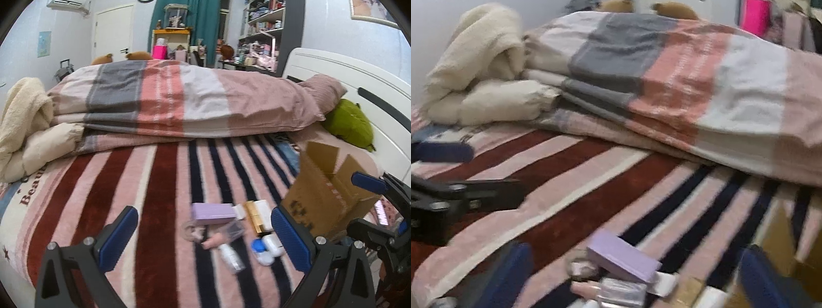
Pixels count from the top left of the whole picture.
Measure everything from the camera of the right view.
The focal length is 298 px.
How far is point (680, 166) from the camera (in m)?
0.603
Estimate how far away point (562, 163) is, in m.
0.590
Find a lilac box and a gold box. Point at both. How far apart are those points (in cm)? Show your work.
Lilac box: pixel (623, 261), depth: about 34.4 cm
Gold box: pixel (680, 303), depth: about 31.4 cm
Offset across the image: about 8.0 cm
Depth offset = 34.4 - 31.4 = 3.0 cm
Total distance = sqrt(offset across the image^2 + depth offset^2) = sqrt(8.0^2 + 3.0^2) = 8.5 cm
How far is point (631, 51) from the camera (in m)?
0.701
